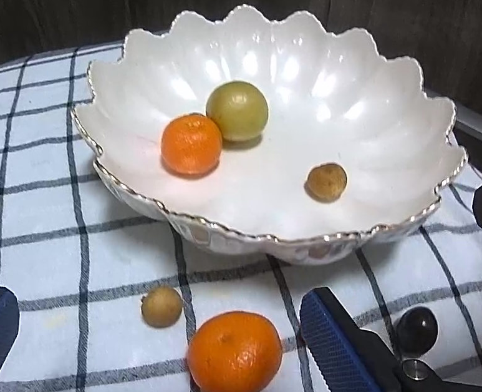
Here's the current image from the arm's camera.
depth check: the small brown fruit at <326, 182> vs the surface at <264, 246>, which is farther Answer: The small brown fruit at <326, 182>.
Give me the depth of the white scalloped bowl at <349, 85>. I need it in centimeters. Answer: ~34.9 centimeters.
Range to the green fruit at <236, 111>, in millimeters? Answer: ~279 millimeters.
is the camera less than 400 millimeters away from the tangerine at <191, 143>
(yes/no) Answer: Yes.
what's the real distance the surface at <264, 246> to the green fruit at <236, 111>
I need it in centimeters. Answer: ~12.6 centimeters.
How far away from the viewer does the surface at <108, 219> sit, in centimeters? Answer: ~25.5 centimeters.
